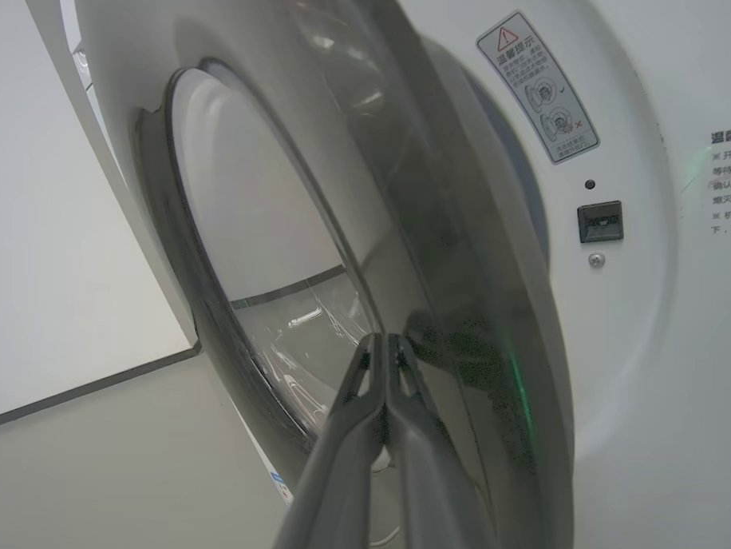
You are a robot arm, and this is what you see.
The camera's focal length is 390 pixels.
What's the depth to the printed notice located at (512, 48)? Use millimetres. 185 mm
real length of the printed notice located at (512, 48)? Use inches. 2.9 in
